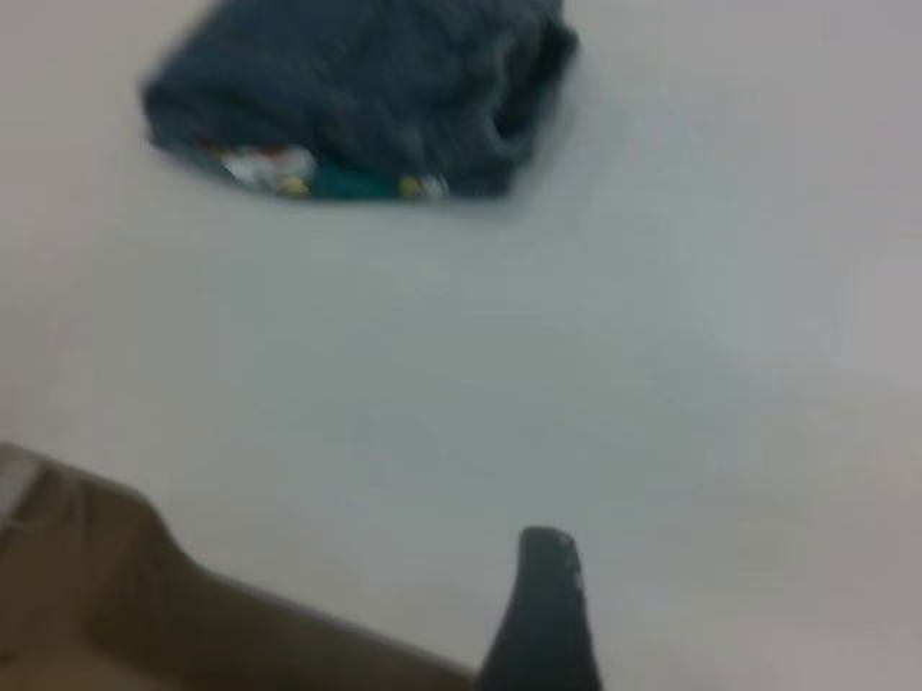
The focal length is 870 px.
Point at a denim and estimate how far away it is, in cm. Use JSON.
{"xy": [424, 89], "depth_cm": 54.3}
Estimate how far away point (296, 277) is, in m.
0.52
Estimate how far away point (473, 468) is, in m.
0.45
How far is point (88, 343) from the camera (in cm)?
50.2
